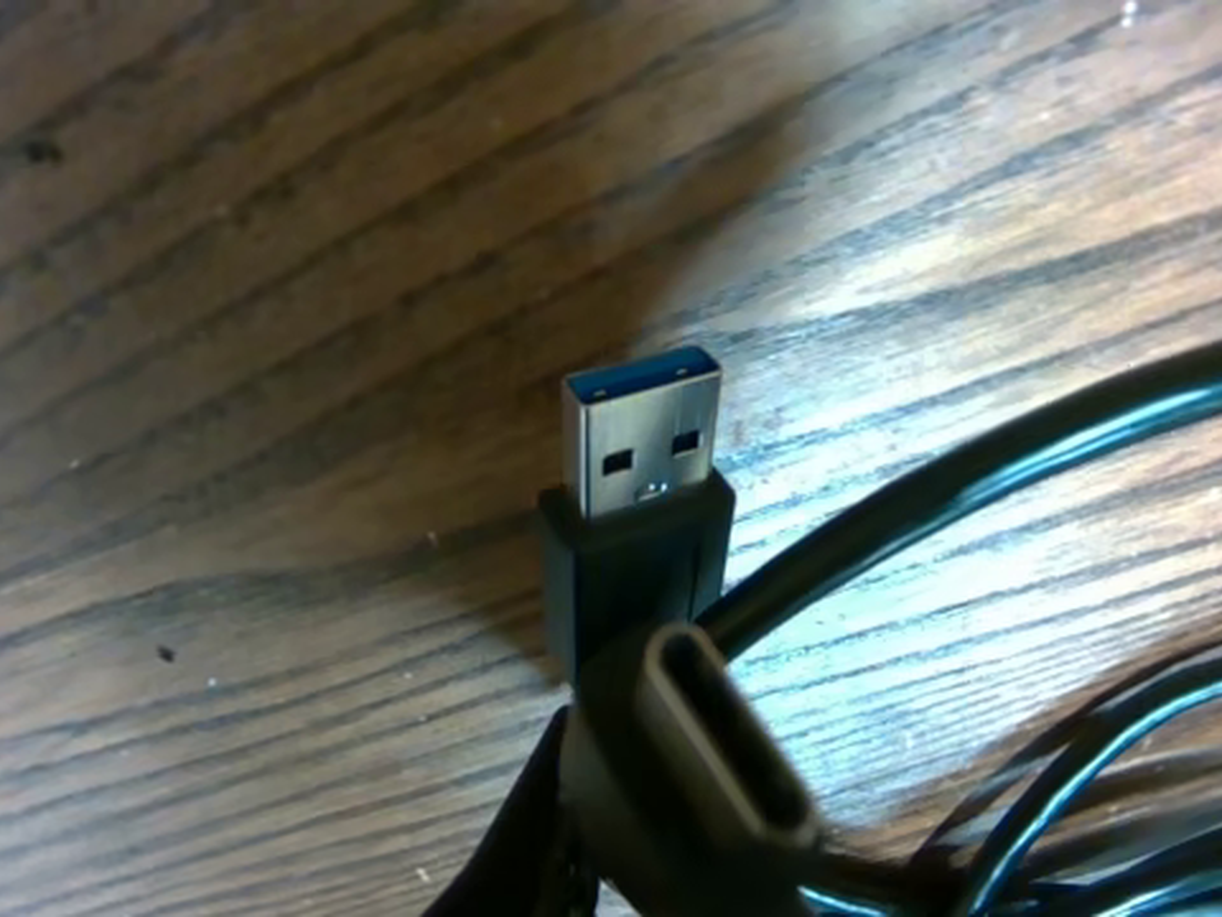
What gripper opening do I need for the USB plug at column 637, row 508?
[A] 3 cm [B] 2 cm
[B] 2 cm

Give me the range from the camera to the USB plug at column 637, row 508.
[A] 35 cm [B] 8 cm [C] 71 cm [D] 17 cm
[B] 8 cm

